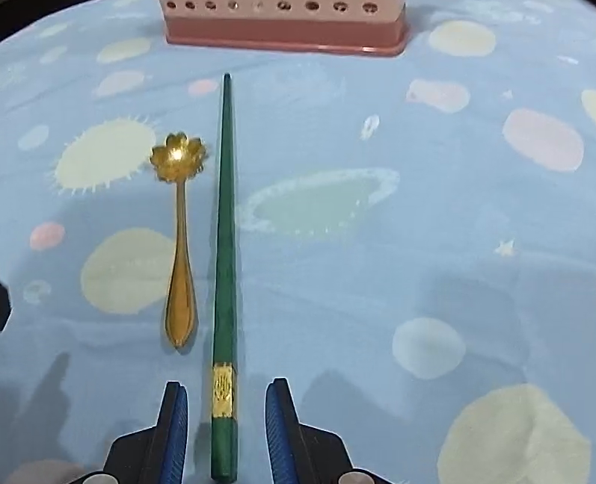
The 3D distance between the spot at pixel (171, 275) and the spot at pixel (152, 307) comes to 0.016 metres.
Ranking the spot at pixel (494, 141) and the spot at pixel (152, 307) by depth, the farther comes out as the spot at pixel (494, 141).
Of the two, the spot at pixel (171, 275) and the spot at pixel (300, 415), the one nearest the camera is the spot at pixel (300, 415).
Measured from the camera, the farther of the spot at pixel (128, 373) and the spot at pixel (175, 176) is the spot at pixel (175, 176).
